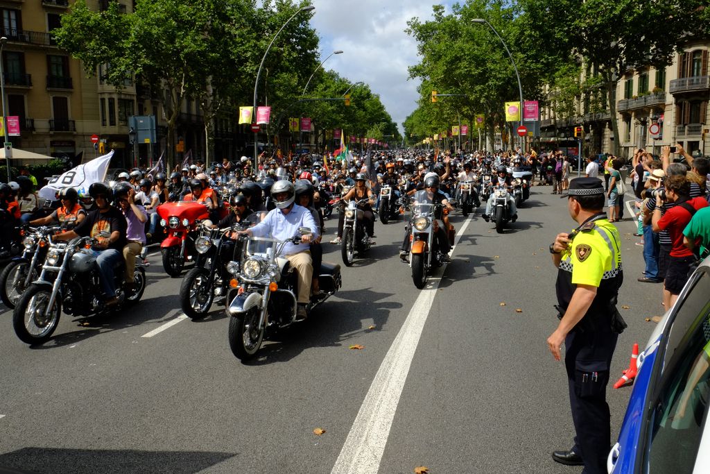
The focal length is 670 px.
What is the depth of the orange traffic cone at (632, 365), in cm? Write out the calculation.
Endpoints: (637, 343), (615, 389)
True size ≈ 24.4 cm
Apparent size = √((637 - 615)² + (389 - 343)²) = 51 px
Distance = focal length · true size / apparent size = 670 · 24.4 / 51 = 320.5 cm
